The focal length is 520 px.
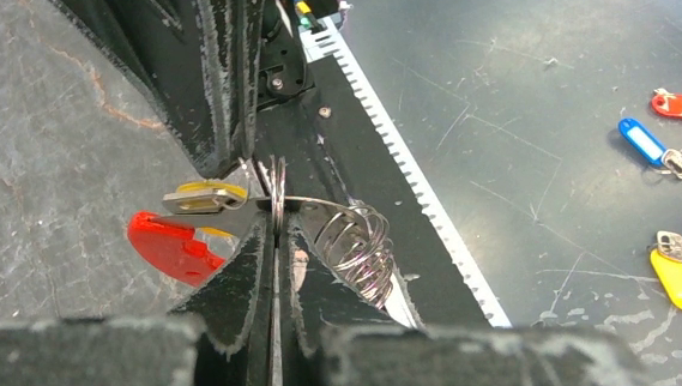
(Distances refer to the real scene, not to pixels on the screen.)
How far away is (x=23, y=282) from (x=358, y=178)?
0.296 metres

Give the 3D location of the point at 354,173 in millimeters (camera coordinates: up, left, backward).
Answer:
(18, -10, -456)

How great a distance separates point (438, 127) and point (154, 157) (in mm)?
261

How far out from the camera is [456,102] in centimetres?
49.0

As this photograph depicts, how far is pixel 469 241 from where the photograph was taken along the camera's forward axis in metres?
0.432

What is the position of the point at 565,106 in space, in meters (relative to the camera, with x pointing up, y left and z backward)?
(0.080, -0.201, -0.489)

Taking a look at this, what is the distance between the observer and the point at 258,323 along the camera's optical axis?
7.8 centimetres

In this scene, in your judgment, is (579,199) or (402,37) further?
(402,37)

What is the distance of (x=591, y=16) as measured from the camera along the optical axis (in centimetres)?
53.7

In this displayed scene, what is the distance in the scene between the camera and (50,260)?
0.417 m

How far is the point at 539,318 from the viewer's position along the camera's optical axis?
1.336ft

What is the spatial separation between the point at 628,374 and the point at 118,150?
489 mm

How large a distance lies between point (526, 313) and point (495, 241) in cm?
5.8

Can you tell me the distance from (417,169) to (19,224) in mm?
353

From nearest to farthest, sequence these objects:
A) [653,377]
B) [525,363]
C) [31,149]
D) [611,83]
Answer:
1. [525,363]
2. [653,377]
3. [31,149]
4. [611,83]

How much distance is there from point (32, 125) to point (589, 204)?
510 mm

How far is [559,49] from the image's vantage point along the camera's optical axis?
51.8 centimetres

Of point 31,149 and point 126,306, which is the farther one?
point 31,149

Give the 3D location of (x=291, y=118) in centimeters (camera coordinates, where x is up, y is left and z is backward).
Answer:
(7.0, 4.7, -48.0)

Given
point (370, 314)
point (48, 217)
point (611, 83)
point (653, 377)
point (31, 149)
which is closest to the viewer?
point (370, 314)

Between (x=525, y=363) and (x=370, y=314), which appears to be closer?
(x=525, y=363)

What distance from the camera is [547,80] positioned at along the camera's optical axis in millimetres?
502

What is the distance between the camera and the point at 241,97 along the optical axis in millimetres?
126
